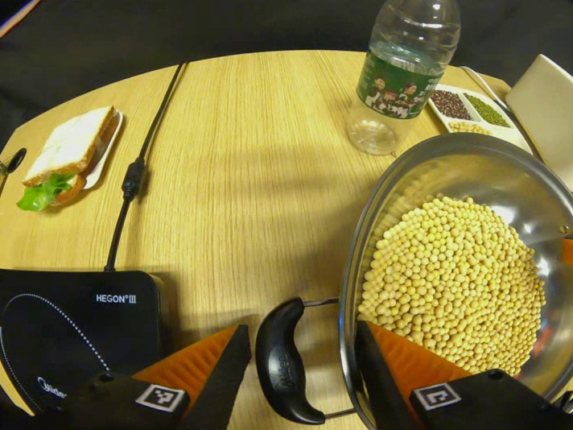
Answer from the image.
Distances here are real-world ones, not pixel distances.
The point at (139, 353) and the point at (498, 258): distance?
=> About 27.5 cm.
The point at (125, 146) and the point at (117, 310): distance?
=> About 18.8 cm.
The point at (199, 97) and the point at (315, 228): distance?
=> About 21.7 cm.
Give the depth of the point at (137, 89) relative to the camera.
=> Around 27.2 cm.
